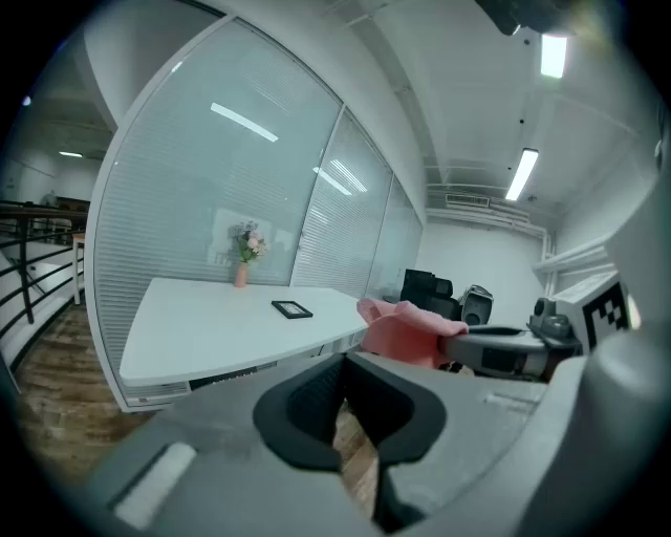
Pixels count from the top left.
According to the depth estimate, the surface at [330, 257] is 51.6 inches from the camera.
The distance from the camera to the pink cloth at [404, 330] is 5.7 inches.
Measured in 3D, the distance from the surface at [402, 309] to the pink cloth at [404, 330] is 1.0 inches.
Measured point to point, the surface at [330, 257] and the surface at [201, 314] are 40.3 inches apart.
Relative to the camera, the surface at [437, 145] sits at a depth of 85.1 inches.
